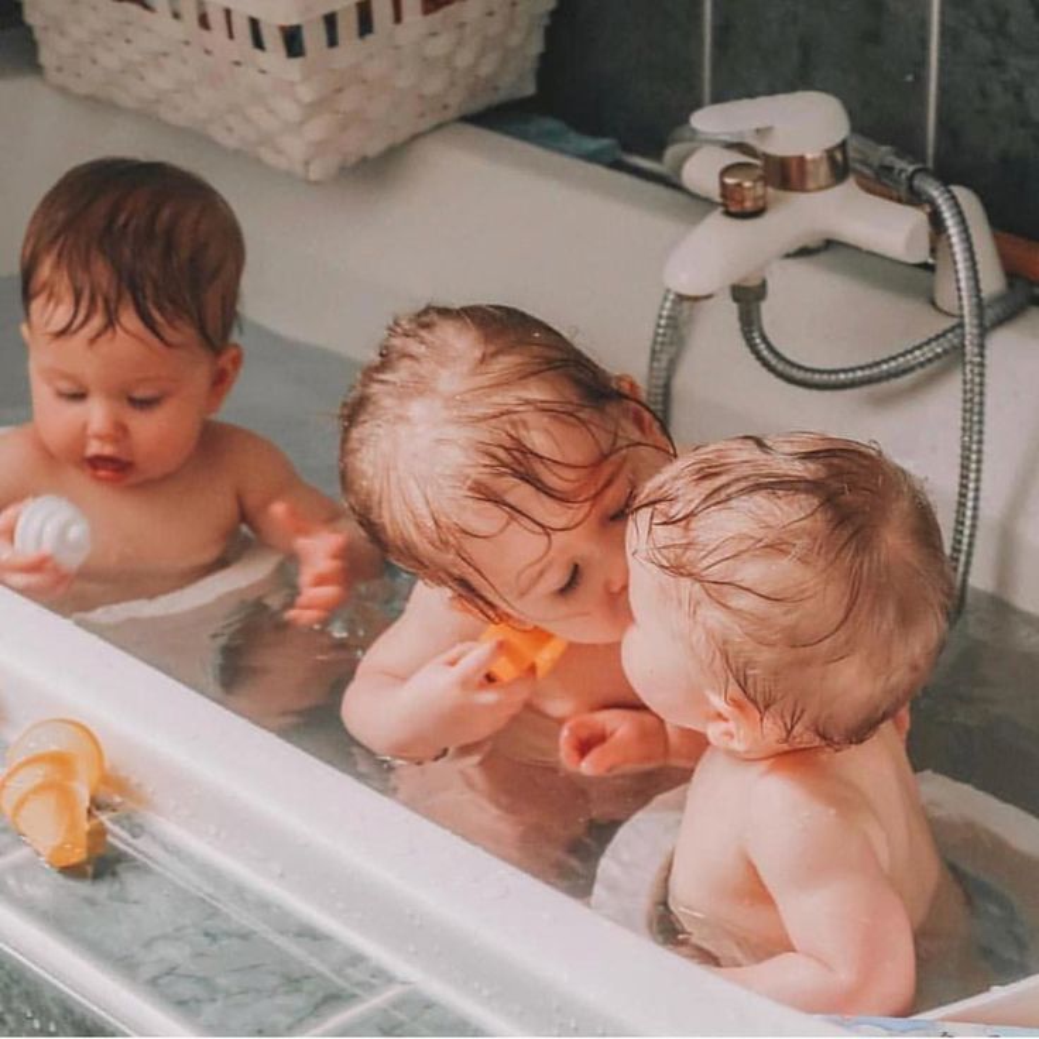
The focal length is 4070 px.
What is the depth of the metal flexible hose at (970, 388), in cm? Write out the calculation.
Endpoints: (919, 168), (964, 605)
Real size ≈ 25.0 cm
Size in the image = √((964 − 919)² + (605 − 168)²) = 439 px
Depth = focal length × real size ÷ size in the image = 4070 × 25.0 ÷ 439 = 231.8 cm
